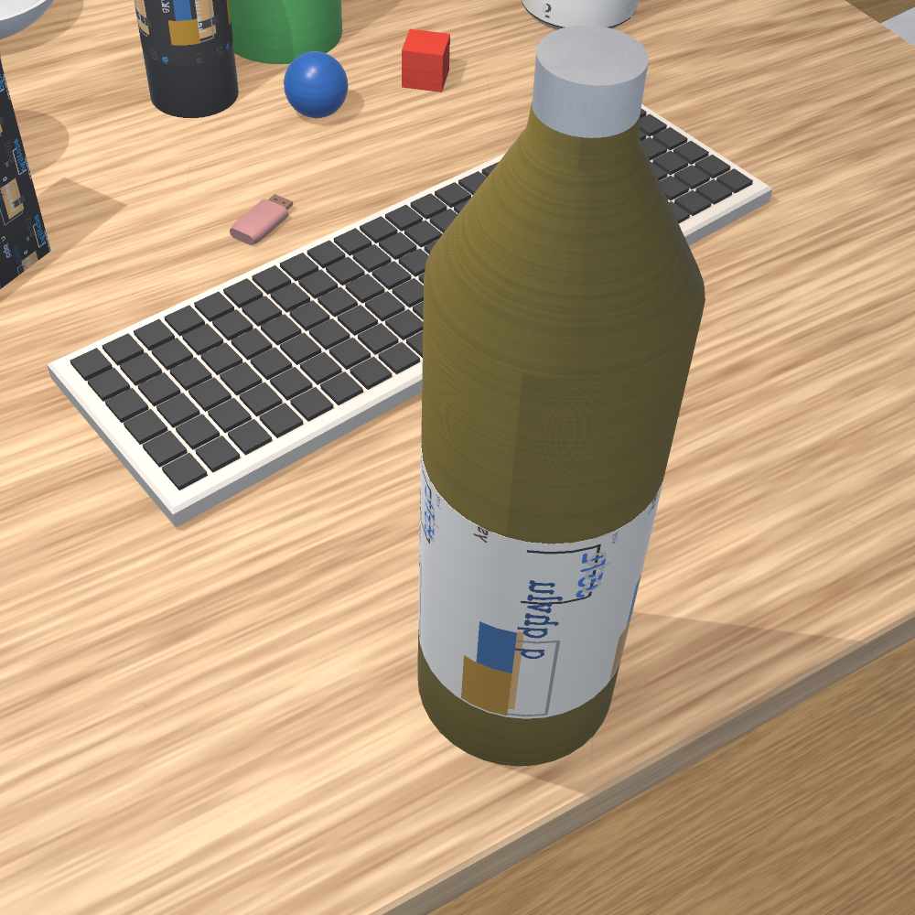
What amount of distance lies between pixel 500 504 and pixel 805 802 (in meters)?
1.11

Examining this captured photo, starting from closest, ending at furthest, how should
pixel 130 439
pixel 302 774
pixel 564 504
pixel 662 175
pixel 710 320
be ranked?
1. pixel 564 504
2. pixel 302 774
3. pixel 130 439
4. pixel 710 320
5. pixel 662 175

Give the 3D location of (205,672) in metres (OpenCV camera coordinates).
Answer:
(-0.113, 0.096, 0.566)

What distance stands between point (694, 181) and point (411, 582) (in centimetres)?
34.7

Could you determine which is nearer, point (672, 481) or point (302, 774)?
point (302, 774)

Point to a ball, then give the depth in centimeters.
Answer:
(316, 84), 82.4 centimeters

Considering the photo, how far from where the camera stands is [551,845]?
1356 millimetres

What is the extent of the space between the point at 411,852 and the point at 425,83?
1.829 ft

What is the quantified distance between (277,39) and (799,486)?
0.49m

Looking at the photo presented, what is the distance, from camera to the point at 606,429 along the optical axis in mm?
385

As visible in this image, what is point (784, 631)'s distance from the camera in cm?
59.1

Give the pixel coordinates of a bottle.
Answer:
(549,411)

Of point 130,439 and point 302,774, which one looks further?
point 130,439

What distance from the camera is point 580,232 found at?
1.154 ft

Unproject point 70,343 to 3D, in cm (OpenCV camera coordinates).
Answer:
(-21.5, -6.3, 70.4)

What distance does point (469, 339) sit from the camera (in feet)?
1.23

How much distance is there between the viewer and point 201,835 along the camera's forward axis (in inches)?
20.28

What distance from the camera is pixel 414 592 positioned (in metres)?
0.60

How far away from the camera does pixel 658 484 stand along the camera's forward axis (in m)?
0.43
